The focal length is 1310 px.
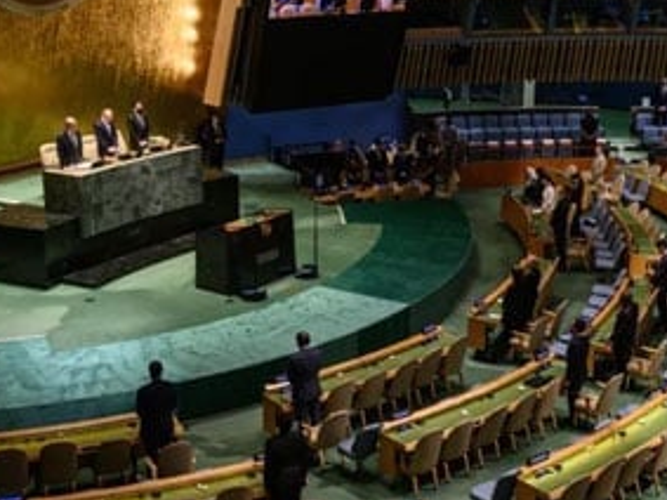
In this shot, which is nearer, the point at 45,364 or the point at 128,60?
the point at 45,364

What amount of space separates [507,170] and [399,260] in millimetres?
7405

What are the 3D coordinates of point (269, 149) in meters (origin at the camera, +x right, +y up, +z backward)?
(-1.27, 2.00, -26.18)

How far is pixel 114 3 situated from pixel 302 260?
5876mm

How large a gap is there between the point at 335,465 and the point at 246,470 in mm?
1729

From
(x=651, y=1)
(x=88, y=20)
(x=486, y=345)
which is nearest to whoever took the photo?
(x=486, y=345)

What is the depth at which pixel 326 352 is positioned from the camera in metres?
15.9

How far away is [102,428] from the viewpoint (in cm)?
1291

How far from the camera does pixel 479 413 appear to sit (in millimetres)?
13507

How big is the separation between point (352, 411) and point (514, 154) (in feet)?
42.5

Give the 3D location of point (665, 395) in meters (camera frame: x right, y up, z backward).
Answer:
(3.52, -1.54, -13.91)

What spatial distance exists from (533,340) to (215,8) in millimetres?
10095

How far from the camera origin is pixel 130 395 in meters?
14.4

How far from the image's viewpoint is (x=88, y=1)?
21.6m

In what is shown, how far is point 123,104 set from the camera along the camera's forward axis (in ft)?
74.3

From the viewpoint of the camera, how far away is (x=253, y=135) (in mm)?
25913

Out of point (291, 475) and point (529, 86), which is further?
point (529, 86)

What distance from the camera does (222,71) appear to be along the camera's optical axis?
22111mm

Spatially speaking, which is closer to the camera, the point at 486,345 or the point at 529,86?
the point at 486,345

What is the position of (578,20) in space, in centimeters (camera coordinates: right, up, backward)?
(501, 470, -2677)

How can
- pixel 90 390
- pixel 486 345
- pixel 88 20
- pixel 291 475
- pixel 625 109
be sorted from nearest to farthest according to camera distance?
pixel 291 475
pixel 90 390
pixel 486 345
pixel 88 20
pixel 625 109

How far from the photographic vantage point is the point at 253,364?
15.1 metres

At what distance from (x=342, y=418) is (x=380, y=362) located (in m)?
1.86
